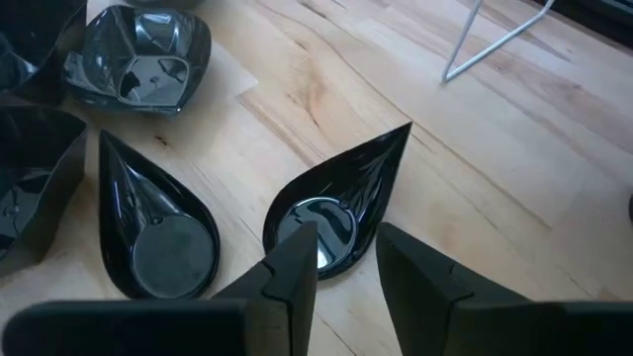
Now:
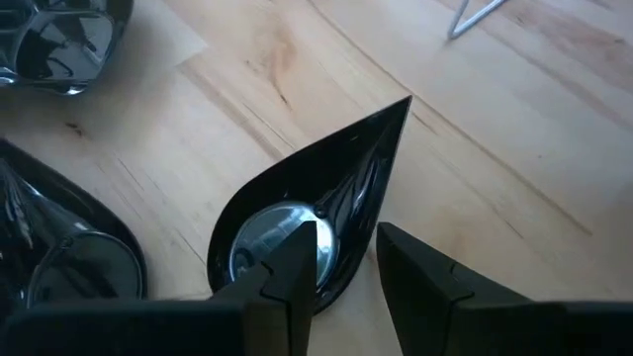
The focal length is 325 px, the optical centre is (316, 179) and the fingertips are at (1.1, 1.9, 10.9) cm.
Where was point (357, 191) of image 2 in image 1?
[371, 190]
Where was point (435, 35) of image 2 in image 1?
[432, 78]
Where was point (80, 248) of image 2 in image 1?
[167, 225]
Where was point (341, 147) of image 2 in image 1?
[358, 158]
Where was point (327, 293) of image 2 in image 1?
[349, 257]
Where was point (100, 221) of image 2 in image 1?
[187, 204]
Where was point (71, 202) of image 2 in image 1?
[169, 190]
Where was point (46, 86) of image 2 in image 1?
[143, 110]
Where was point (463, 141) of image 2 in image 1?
[452, 157]
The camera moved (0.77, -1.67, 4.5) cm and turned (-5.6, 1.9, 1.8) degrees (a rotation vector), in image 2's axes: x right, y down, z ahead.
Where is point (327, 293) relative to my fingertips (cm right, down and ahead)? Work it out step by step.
Match in image 1: (349, 257)
Lens distortion: small
Without the rotation = (349, 257) rotated by (5.6, -1.9, -1.8) degrees = (340, 223)
Parallax in y = 223 - 293 = -70 px
Pixels from centre = 223 - 179 = 44 px
Depth = (focal length * move down - pixels from centre * move ahead) / parallax = (325 * (-1.67) - 44 * 4.5) / (-70) = (-542.75 - 198) / (-70) = -740.75 / (-70) = 10.6 cm
Right of the camera = (x - centre x) * depth / focal length = (327 - 316) * 10.6 / 325 = 0.4 cm
Down from the camera = (y - centre y) * depth / focal length = (293 - 179) * 10.6 / 325 = 3.7 cm
Offset = (right, down, depth) - fingertips = (0.4, 3.7, 10.6) - (1.1, 1.9, 10.9) = (-0.7, 1.8, -0.3) cm
Would closing now pinch that exact spot? maybe
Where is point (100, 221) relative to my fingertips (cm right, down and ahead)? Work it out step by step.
Match in image 1: (187, 204)
Lens distortion: small
Without the rotation = (187, 204) rotated by (5.6, -1.9, -1.8) degrees = (175, 177)
Parallax in x = 175 - 100 = 75 px
Pixels from centre = 175 - 316 = -141 px
Depth = (focal length * move right - pixels from centre * move ahead) / parallax = (325 * 0.77 - (-141) * 4.5) / 75 = (250.25 - (-634.5)) / 75 = 884.75 / 75 = 11.8 cm
Right of the camera = (x - centre x) * depth / focal length = (100 - 316) * 11.8 / 325 = -7.8 cm
Down from the camera = (y - centre y) * depth / focal length = (221 - 179) * 11.8 / 325 = 1.5 cm
Offset = (right, down, depth) - fingertips = (-7.8, 1.5, 11.8) - (1.1, 1.9, 10.9) = (-8.9, -0.4, 0.9) cm
Would closing now pinch that exact spot? no
